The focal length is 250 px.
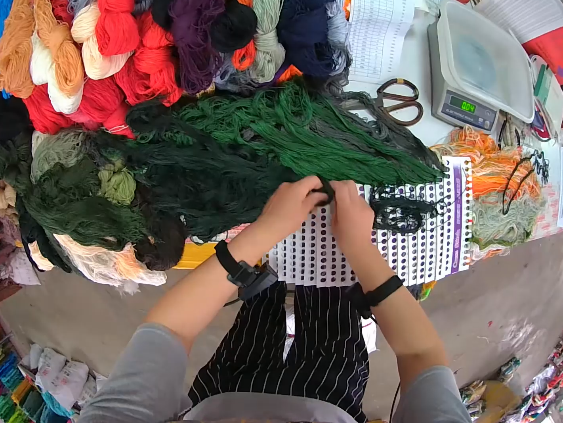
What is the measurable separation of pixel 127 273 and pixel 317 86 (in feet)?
1.85

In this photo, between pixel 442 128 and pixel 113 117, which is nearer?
pixel 113 117

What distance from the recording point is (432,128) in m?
0.43

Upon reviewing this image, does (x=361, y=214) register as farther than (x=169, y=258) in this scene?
No

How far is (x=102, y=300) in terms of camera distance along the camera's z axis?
4.279ft

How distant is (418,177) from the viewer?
1.320 ft

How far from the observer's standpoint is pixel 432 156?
0.39 metres

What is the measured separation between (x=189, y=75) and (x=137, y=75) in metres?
0.10

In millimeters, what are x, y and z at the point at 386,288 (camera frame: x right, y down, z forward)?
(172, 124, 357)

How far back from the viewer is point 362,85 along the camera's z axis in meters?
0.42

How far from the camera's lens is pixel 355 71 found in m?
0.41

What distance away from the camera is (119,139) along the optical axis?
379 mm

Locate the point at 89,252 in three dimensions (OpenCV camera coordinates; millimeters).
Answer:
(-397, 86, 385)

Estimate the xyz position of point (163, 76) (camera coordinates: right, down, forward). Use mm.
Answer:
(-166, -190, 278)

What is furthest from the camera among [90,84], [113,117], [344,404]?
[344,404]

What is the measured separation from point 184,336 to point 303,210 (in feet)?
0.87

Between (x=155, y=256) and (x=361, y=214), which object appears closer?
(x=361, y=214)

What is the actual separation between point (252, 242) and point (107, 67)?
31.8 centimetres

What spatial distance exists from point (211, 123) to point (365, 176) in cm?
28.7

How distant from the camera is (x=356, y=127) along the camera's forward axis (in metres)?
0.42

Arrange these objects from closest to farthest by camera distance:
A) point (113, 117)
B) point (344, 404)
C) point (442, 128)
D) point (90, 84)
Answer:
point (90, 84) < point (113, 117) < point (344, 404) < point (442, 128)

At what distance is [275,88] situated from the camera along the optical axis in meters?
0.37

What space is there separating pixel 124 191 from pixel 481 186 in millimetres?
766
